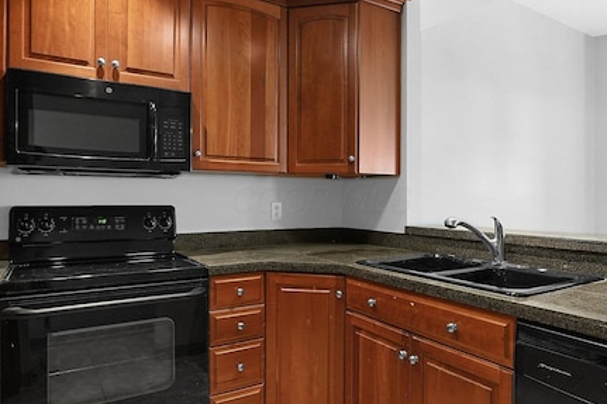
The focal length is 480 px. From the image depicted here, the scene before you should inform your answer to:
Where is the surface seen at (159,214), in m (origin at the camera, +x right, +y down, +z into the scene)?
(-0.71, 0.06, 2.40)

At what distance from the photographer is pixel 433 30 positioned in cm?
320

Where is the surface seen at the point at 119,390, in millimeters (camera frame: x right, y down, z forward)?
(-698, 715, 1842)

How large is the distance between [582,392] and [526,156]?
3013 mm

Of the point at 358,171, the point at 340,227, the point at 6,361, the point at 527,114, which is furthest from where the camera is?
the point at 527,114

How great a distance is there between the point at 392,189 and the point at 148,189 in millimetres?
1314

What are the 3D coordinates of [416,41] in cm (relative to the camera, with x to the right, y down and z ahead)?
(63, -89, 262)

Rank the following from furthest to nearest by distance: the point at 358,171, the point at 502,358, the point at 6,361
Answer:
1. the point at 358,171
2. the point at 6,361
3. the point at 502,358

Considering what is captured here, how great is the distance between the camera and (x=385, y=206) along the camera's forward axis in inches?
108

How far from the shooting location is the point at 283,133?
2.55m

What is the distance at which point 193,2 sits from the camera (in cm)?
230

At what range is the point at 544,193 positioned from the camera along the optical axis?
4029mm

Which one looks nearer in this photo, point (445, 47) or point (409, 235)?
point (409, 235)

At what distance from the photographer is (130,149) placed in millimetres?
2085

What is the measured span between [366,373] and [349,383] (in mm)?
138

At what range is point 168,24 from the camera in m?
2.23

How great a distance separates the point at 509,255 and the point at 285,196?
1317 millimetres

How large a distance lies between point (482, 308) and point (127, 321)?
4.23 ft

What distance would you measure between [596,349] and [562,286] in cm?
40

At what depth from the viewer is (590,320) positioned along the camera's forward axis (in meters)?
1.16

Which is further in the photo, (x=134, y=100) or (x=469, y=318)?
(x=134, y=100)

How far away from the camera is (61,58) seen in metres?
2.00
